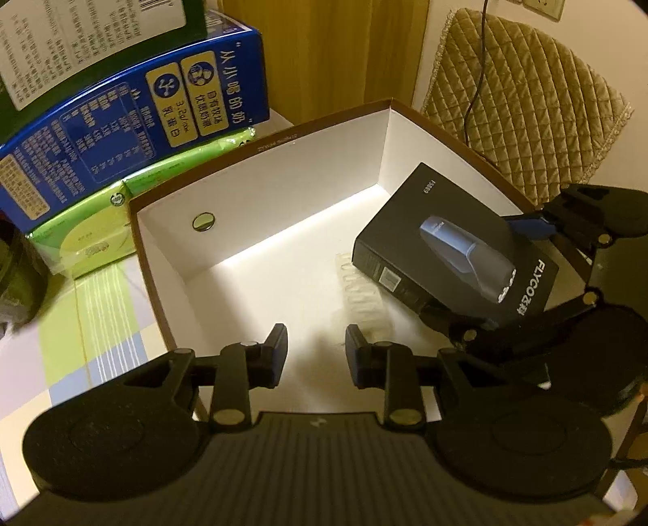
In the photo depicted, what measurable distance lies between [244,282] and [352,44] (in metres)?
0.490

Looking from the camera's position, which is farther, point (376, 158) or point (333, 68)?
point (333, 68)

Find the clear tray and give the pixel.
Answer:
(363,291)

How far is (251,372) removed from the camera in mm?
97

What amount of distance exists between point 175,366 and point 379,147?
274 mm

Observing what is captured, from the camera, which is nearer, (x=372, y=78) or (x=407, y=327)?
(x=407, y=327)

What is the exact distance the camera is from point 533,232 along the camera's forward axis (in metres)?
0.163

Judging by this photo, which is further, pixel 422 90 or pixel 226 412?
pixel 422 90

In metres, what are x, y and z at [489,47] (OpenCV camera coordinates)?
(0.328, -0.412, 0.411)

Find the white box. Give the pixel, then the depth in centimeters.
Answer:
[259,182], 23.4 centimeters

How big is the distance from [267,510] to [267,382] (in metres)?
0.064

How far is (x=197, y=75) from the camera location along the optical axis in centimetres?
18.2

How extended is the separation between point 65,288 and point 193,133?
24.0 centimetres

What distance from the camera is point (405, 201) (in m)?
0.181

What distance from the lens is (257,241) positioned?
0.288 meters

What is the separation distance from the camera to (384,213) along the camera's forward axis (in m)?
0.179

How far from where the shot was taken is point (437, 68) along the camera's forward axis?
524mm

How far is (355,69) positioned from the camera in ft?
1.713

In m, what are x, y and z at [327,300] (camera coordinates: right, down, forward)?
(0.006, 0.036, 0.262)
